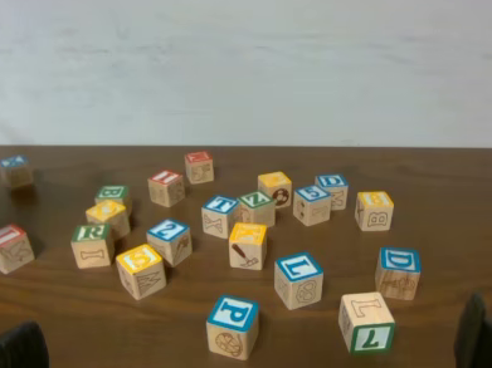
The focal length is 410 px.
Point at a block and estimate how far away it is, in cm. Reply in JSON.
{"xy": [232, 324], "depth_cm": 28.1}
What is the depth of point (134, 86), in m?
0.588
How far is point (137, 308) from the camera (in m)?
0.339
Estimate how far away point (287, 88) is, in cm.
58.2
